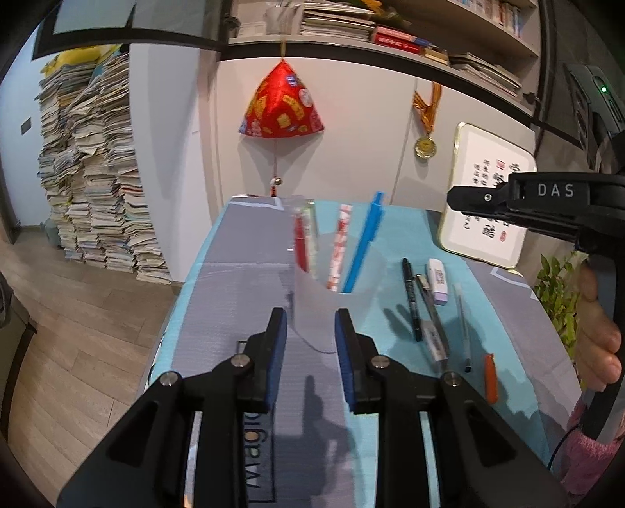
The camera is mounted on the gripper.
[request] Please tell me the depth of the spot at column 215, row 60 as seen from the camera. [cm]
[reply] 42.4cm
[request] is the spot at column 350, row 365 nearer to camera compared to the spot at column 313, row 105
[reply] yes
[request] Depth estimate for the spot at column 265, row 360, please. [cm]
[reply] 7.8cm
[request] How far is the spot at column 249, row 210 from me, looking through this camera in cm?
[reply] 42.5cm
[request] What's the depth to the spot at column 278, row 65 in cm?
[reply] 42.8cm
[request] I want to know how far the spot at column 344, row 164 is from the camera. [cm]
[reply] 63.0cm
